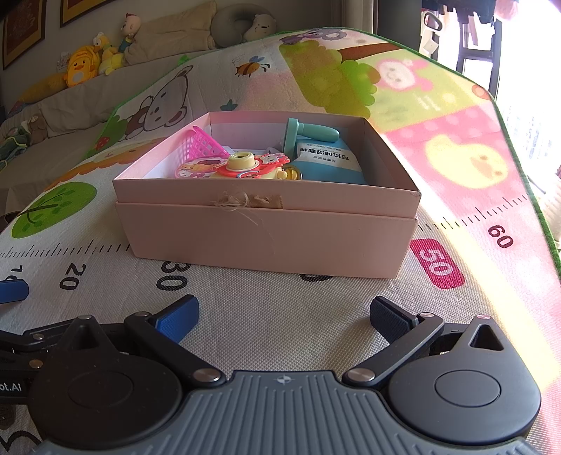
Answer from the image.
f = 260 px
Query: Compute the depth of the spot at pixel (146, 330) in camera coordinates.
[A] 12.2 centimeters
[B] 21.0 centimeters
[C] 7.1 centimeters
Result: [C]
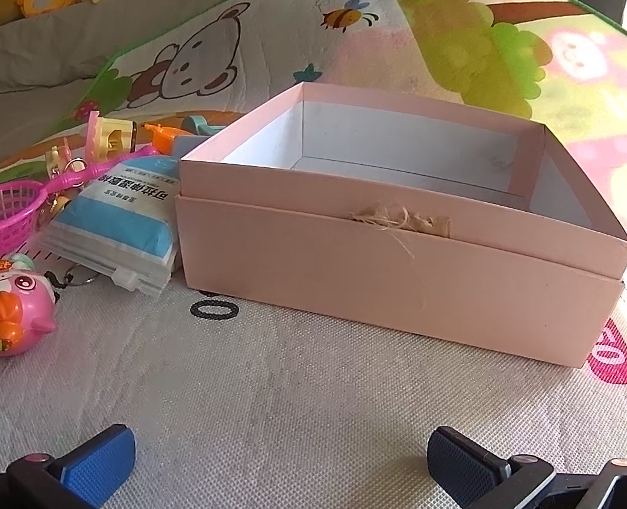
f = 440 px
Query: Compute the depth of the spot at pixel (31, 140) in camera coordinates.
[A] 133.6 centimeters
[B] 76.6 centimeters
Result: [B]
